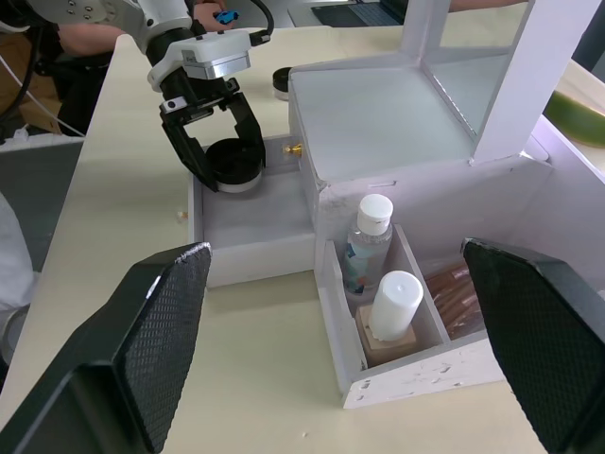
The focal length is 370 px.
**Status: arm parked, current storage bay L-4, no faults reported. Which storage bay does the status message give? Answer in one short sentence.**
The storage bay is L-4.

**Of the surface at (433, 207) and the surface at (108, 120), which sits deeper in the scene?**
surface at (108, 120)

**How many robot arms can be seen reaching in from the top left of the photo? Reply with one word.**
One

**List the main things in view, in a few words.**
Robot arm, gripper fingers, white box with drawers, bottles, round black-lidded containers, table

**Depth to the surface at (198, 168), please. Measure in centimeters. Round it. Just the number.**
33

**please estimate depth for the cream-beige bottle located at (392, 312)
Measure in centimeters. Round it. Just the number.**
21

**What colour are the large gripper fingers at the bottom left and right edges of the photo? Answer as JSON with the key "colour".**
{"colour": "black"}

